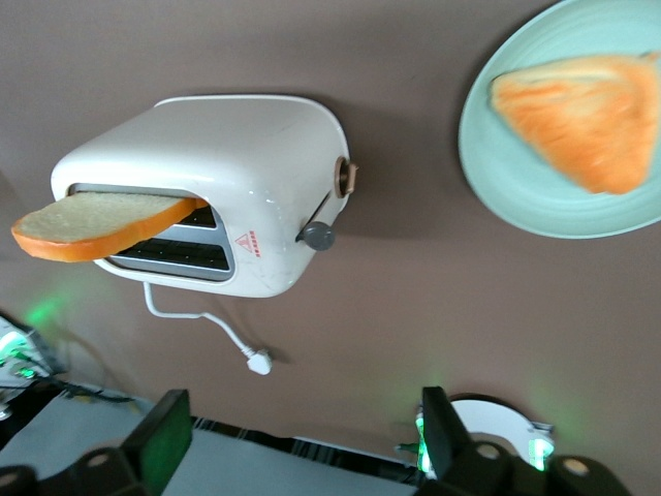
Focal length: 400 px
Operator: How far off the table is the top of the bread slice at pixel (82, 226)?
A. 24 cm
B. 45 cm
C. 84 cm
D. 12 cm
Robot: A. 24 cm
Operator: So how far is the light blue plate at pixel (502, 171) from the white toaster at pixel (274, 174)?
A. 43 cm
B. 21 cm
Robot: B. 21 cm
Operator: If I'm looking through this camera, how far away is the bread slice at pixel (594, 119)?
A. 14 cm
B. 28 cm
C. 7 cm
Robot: B. 28 cm
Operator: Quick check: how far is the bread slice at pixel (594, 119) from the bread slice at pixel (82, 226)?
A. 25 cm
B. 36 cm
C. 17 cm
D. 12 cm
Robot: B. 36 cm
